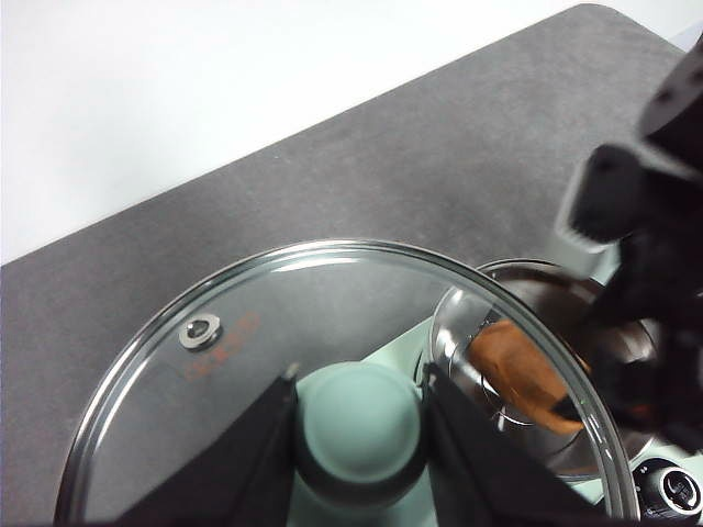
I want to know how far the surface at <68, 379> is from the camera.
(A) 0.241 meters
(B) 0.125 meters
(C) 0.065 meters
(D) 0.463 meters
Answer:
D
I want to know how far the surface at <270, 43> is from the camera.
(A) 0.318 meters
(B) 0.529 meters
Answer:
B
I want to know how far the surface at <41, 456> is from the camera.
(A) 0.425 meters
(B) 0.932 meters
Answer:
A
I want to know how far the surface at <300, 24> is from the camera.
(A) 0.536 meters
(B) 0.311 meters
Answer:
A
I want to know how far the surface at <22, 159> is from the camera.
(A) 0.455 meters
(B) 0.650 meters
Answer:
A
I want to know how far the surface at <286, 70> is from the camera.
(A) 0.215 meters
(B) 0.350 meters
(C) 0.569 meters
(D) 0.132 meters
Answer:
C
